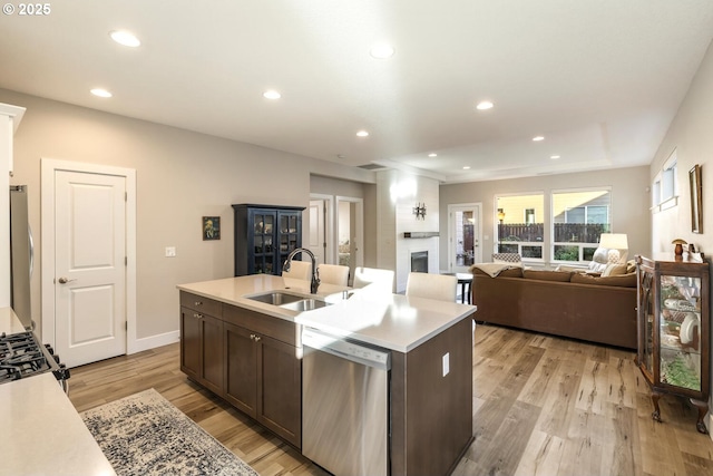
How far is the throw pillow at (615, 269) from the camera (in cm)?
429.7
